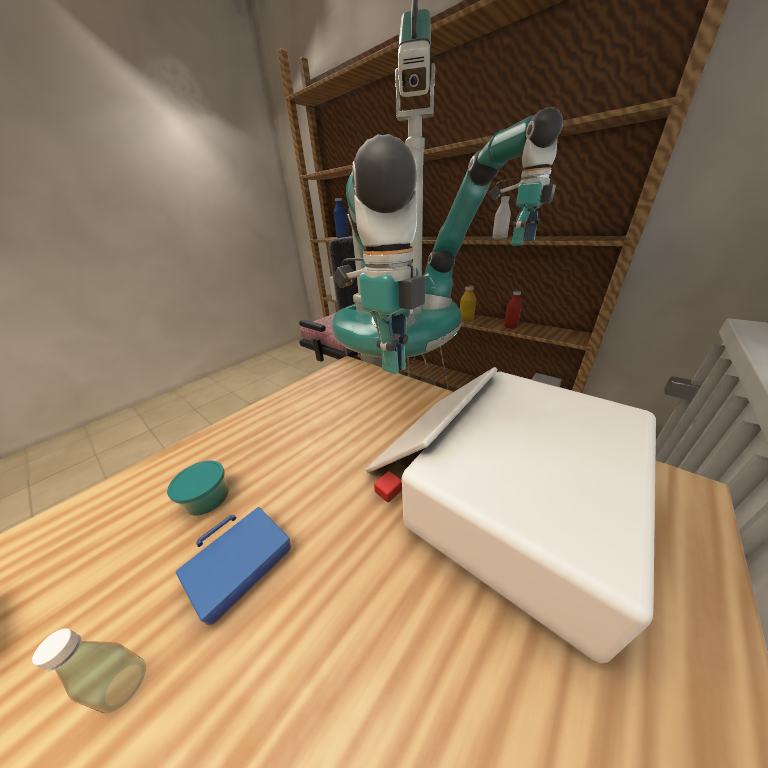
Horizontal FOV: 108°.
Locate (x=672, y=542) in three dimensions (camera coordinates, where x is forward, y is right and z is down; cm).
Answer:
(44.9, 46.4, 25.5)

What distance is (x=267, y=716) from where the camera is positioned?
1.035ft

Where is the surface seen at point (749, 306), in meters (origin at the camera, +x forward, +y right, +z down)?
(1.242, 1.628, -0.345)

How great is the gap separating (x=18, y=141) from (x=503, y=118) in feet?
8.720

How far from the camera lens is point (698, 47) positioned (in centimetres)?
91.1

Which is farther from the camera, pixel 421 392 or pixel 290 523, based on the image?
pixel 421 392

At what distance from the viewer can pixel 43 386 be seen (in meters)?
1.884

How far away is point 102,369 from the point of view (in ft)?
6.844

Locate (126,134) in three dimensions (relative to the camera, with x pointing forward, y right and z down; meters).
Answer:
(1.841, -1.700, -1.647)

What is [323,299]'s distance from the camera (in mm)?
2684

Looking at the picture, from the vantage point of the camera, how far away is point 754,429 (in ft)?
2.229

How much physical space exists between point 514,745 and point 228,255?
10.181 feet

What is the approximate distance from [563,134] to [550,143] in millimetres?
1030

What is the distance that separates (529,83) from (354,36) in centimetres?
124.1

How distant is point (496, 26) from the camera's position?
1.311m

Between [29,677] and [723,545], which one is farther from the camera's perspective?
[723,545]

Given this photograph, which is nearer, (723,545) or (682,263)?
(723,545)

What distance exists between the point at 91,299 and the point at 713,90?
345.2cm

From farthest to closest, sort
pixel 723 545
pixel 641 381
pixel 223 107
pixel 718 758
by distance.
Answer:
1. pixel 223 107
2. pixel 641 381
3. pixel 723 545
4. pixel 718 758

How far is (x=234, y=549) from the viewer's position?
1.470 ft

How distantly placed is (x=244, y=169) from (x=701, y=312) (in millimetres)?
3301

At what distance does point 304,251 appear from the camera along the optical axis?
296.1 cm

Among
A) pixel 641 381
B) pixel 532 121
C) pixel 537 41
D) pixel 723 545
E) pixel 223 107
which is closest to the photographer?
pixel 723 545
